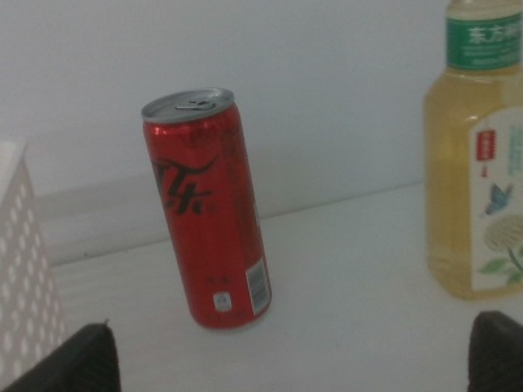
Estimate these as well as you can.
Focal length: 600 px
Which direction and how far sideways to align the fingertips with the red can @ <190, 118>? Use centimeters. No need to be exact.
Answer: left: 5 centimeters
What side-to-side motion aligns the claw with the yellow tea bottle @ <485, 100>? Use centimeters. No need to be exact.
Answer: right: 11 centimeters
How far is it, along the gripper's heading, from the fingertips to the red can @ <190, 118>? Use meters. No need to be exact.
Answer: 0.20 meters
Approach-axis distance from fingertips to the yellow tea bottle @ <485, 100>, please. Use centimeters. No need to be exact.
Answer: 22 centimeters
